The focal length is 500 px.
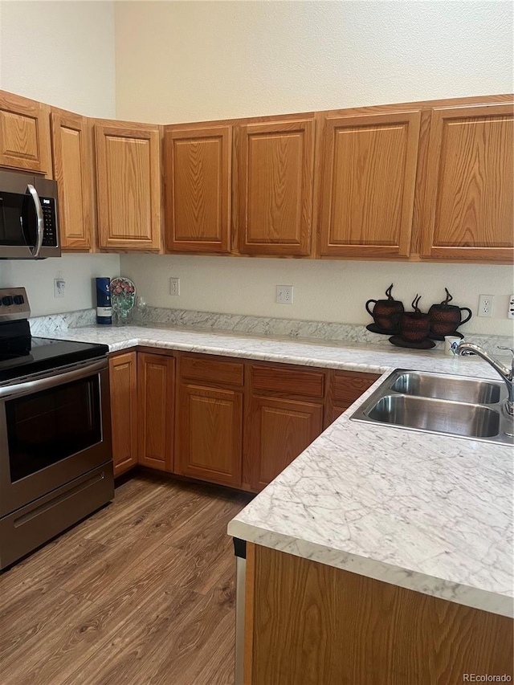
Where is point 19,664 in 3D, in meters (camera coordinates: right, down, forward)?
(-0.80, 1.09, 1.68)

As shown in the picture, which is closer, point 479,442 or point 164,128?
point 479,442

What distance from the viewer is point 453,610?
0.83 meters

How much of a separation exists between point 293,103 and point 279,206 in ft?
2.37

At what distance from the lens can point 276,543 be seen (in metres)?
0.93

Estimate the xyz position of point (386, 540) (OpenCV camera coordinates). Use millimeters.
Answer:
(236, 360, 907)

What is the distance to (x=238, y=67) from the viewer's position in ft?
9.91

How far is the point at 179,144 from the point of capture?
9.50 ft

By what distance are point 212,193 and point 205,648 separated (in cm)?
222

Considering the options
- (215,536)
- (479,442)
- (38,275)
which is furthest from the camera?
(38,275)

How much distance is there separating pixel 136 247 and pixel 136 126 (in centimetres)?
70

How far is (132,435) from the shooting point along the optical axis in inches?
116

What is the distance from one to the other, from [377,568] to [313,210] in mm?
2066

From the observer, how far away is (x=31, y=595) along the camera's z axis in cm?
201

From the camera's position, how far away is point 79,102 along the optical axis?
124 inches

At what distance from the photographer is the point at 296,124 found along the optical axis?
257 centimetres

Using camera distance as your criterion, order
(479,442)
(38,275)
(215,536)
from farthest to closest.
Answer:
(38,275) → (215,536) → (479,442)

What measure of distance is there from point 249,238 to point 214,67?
1.18m

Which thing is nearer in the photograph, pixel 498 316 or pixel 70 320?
pixel 498 316

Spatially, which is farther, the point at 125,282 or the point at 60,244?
the point at 125,282

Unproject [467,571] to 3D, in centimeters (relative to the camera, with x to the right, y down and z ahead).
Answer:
(35, 38, 83)

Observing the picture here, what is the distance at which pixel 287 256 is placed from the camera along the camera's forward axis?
2736 mm

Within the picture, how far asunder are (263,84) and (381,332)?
1.63 meters
